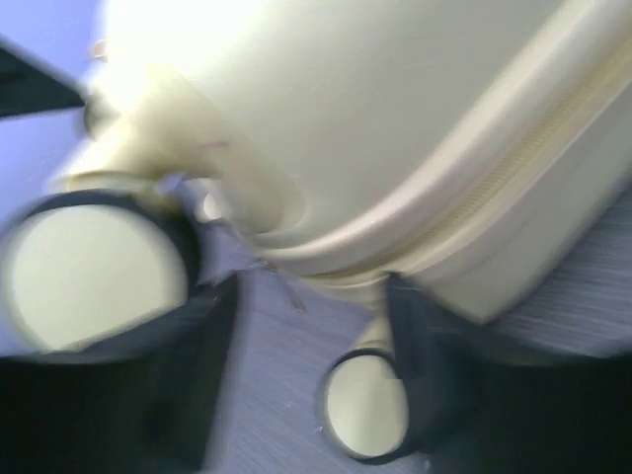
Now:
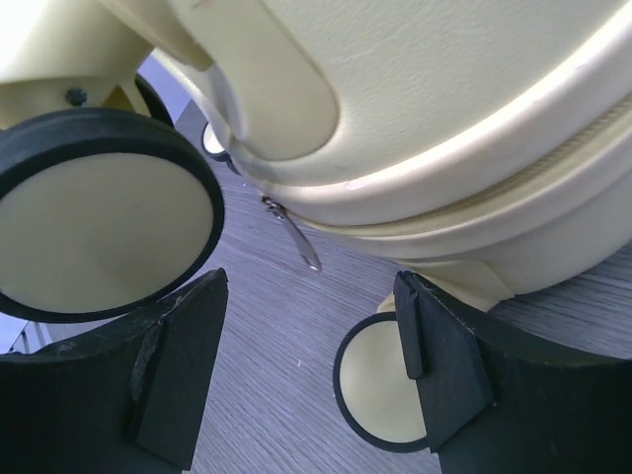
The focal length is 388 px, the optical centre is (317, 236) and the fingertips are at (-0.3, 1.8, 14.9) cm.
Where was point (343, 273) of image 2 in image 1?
[325, 321]
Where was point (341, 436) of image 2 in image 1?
[327, 467]
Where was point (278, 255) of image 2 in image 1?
[269, 308]
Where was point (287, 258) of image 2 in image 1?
[277, 310]
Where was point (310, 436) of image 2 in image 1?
[300, 470]
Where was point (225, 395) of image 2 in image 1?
[225, 439]
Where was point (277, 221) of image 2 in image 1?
[269, 278]
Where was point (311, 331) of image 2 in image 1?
[300, 374]
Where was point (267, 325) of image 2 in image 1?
[261, 371]
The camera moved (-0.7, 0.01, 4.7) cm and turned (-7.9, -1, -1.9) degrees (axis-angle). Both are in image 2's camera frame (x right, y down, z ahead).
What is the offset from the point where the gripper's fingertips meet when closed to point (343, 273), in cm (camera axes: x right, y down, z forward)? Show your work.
Match in image 1: (325, 321)
Lens distortion: small
Without the rotation = (325, 321) rotated by (7.9, 1, 1.9) degrees = (330, 267)
Parallax in x = 330 - 343 = -13 px
Pixels from centre = 330 - 317 = 13 px
Depth = (focal length * move right - pixels from centre * move ahead) / parallax = (388 * (-0.7) - 13 * 4.7) / (-13) = (-271.6 - 61.1) / (-13) = -332.7 / (-13) = 25.6 cm
Right of the camera = (x - centre x) * depth / focal length = (343 - 317) * 25.6 / 388 = 1.7 cm
Down from the camera = (y - centre y) * depth / focal length = (273 - 236) * 25.6 / 388 = 2.4 cm
Offset = (right, down, depth) - fingertips = (1.7, 2.4, 25.6) - (-0.3, 1.8, 14.9) = (2.0, 0.6, 10.7) cm
Between the fingers? no
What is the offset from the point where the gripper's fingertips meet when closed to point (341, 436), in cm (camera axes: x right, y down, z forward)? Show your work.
Match in image 1: (327, 467)
Lens distortion: small
Without the rotation = (327, 467) rotated by (7.9, 1, 1.9) degrees = (327, 400)
Parallax in y = 400 - 436 = -36 px
Pixels from centre = 400 - 236 = 164 px
Depth = (focal length * move down - pixels from centre * move ahead) / parallax = (388 * 0.01 - 164 * 4.7) / (-36) = (3.88 - 770.8) / (-36) = -766.92 / (-36) = 21.3 cm
Right of the camera = (x - centre x) * depth / focal length = (341 - 317) * 21.3 / 388 = 1.3 cm
Down from the camera = (y - centre y) * depth / focal length = (436 - 236) * 21.3 / 388 = 11.0 cm
Offset = (right, down, depth) - fingertips = (1.3, 11.0, 21.3) - (-0.3, 1.8, 14.9) = (1.6, 9.2, 6.4) cm
Between the fingers? no
